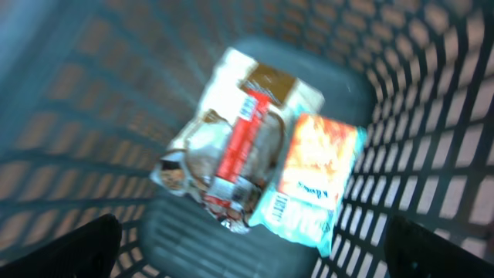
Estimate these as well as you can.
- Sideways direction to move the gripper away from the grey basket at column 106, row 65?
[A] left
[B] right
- [B]
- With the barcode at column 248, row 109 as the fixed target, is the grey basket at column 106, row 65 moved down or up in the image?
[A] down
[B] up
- [A]
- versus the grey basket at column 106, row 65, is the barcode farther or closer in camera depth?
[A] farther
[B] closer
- [A]
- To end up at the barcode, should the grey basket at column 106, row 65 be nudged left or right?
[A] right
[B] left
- [A]
